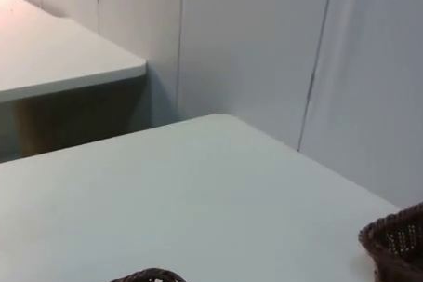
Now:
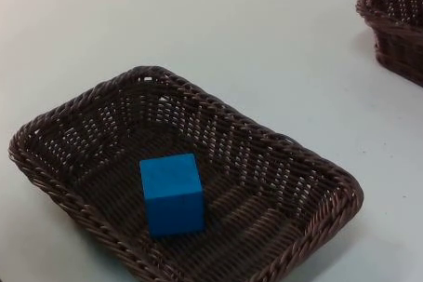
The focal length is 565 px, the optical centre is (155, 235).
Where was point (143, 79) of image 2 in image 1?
[154, 280]
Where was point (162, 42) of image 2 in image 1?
[174, 236]
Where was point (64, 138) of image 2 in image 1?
out of view
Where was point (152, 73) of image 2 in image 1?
[163, 277]
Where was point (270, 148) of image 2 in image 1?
out of view
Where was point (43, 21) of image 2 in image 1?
[66, 201]
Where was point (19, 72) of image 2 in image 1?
[36, 249]
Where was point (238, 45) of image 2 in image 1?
[245, 249]
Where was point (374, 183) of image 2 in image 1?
out of view
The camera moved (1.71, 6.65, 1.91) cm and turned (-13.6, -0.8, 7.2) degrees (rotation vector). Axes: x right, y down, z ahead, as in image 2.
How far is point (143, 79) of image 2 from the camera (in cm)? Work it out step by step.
Match in image 1: (154, 280)
Lens distortion: small
With the camera's turn undone = (154, 280) rotated by (13.6, 0.8, -7.2) degrees = (159, 145)
Disparity in y = 145 - 79 = 66 px
Pixels from centre = 145 - 235 = -90 px
Depth = (focal length * move down - pixels from centre * move ahead) / disparity = (565 * 6.65 - (-90) * 1.91) / 66 = (3757.25 - (-171.9)) / 66 = 3929.15 / 66 = 59.5 cm
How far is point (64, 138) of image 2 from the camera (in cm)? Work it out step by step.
Match in image 1: out of view, so can't triangulate
Depth by eye ~ 57.4 cm
